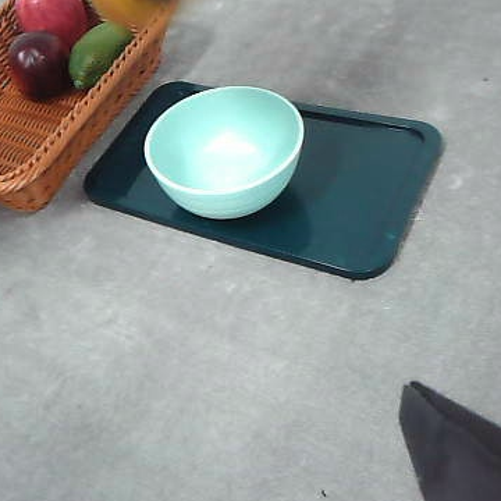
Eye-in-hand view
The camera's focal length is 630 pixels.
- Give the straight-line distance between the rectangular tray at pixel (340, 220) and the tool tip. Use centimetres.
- 37.2 cm
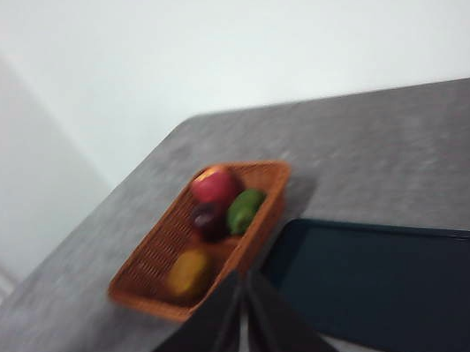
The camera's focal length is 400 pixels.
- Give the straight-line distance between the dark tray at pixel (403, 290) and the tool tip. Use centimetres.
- 36.5 cm
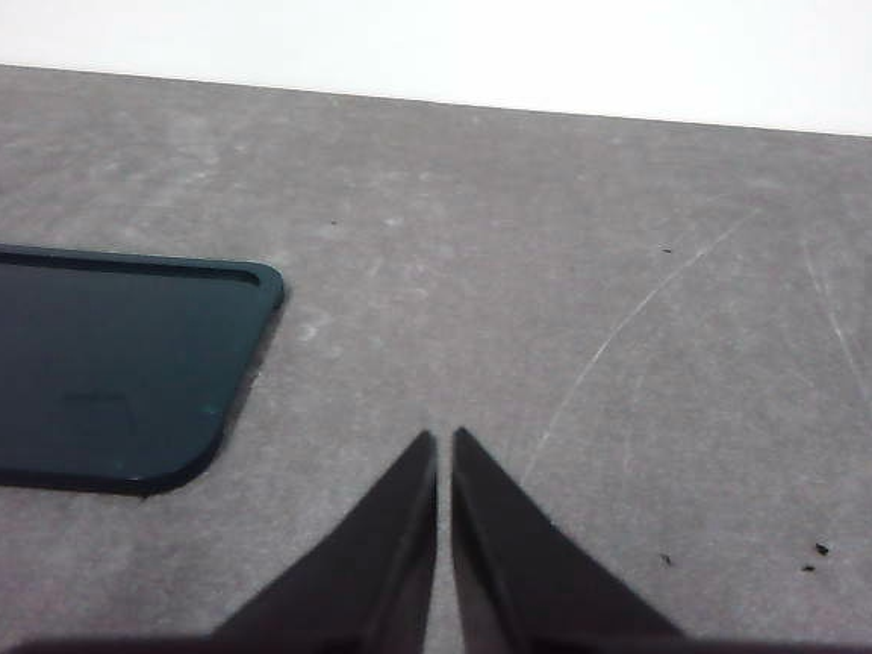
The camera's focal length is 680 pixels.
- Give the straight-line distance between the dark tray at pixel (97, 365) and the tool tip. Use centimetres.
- 24.7 cm
